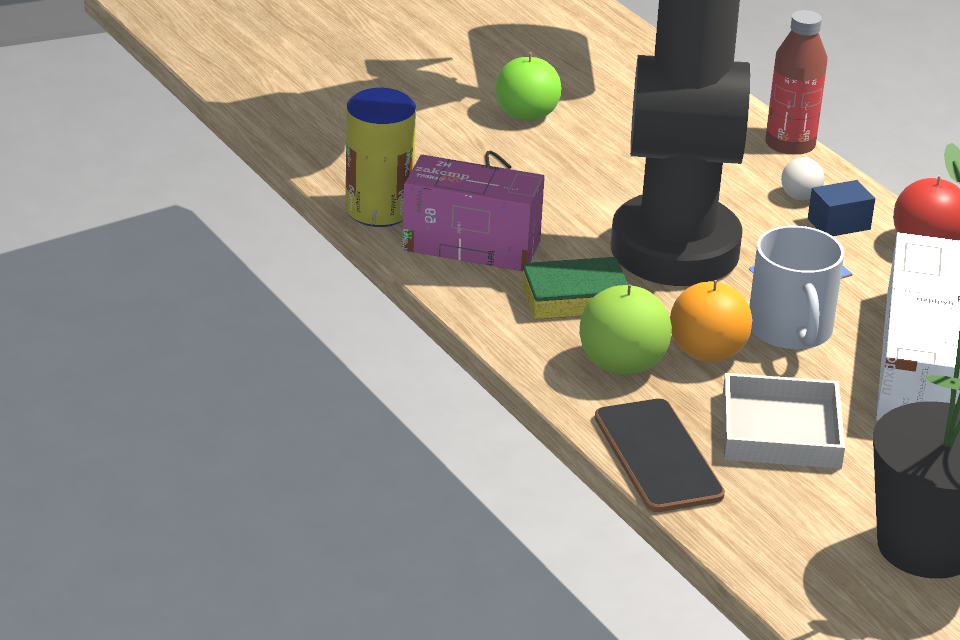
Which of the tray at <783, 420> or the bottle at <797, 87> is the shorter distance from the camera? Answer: The tray.
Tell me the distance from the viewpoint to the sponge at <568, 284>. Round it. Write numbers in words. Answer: Two hundred twenty-five centimetres.
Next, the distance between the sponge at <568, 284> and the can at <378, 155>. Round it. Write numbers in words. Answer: Twenty-three centimetres.
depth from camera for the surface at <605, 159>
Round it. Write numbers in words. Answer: Two hundred fifty centimetres.
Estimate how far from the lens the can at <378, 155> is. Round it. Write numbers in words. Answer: Two hundred thirty-two centimetres.
